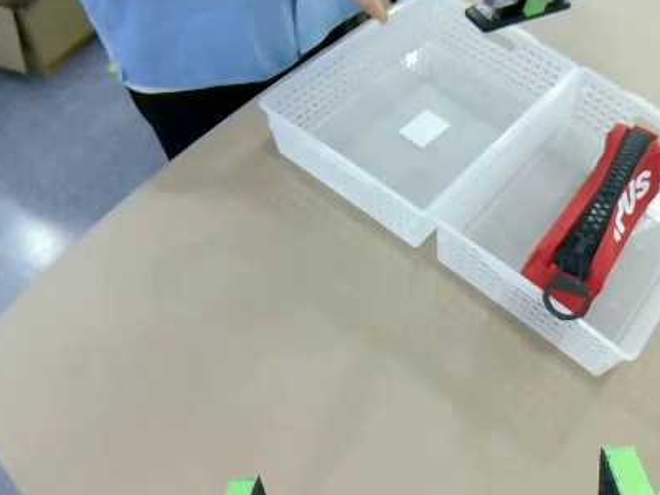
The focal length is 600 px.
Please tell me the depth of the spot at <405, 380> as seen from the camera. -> 51.3cm
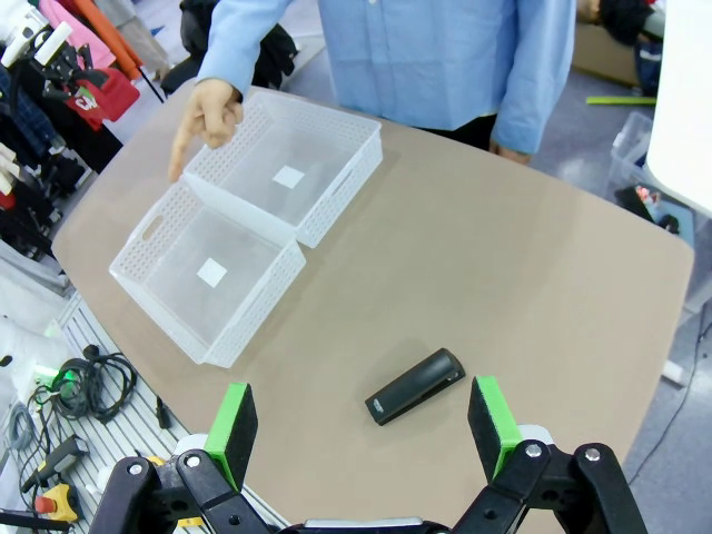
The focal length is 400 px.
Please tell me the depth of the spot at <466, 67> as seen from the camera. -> 56.1cm
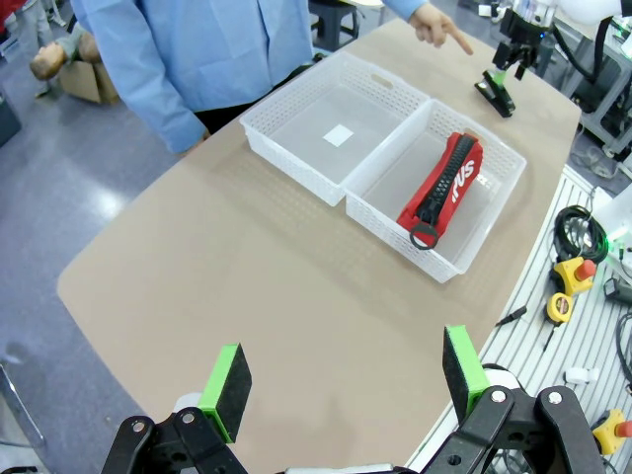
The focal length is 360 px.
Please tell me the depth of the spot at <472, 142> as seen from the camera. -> 55.6cm
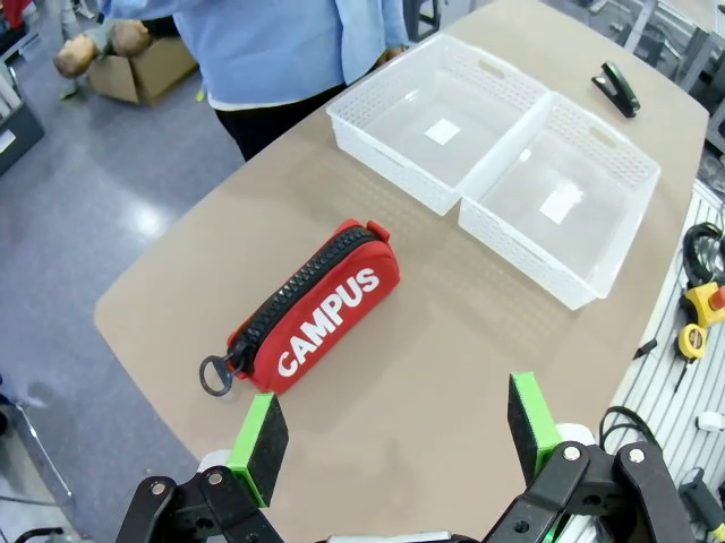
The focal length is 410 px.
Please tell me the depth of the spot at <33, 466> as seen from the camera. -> 114.5cm
